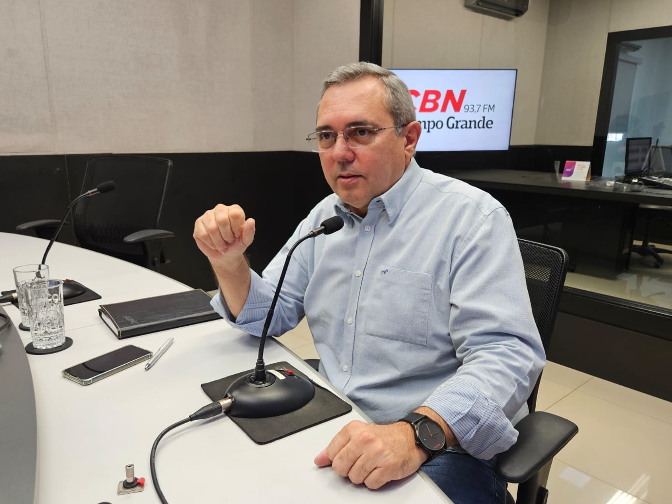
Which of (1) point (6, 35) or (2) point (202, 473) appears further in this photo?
(1) point (6, 35)

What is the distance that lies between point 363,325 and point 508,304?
336mm

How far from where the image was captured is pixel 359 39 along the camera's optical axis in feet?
11.2

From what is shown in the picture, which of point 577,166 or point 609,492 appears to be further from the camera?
point 577,166

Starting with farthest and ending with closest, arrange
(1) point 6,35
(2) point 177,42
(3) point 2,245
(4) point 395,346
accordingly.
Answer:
(2) point 177,42
(1) point 6,35
(3) point 2,245
(4) point 395,346

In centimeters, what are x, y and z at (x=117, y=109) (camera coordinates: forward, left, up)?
(317, 143, 93)

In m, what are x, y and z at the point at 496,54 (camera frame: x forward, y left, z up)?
(4.13, -1.36, 1.66)

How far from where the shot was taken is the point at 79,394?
0.95 m

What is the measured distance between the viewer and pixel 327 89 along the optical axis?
1.25 metres

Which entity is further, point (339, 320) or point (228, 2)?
point (228, 2)

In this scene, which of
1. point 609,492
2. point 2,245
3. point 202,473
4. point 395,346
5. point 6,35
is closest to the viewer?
point 202,473

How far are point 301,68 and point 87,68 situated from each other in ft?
5.22

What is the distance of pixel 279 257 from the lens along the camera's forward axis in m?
1.48

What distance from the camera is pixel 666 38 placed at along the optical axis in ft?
9.28

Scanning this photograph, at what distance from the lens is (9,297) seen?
1.43m

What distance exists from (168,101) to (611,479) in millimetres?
3277

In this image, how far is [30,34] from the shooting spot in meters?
2.79

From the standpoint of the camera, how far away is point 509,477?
814mm

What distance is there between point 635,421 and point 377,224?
1759 millimetres

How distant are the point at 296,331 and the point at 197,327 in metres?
1.88

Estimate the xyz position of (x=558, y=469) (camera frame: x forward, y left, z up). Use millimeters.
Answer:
(1885, -852, -830)

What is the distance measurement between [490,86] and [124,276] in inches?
112

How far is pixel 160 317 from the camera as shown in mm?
1300
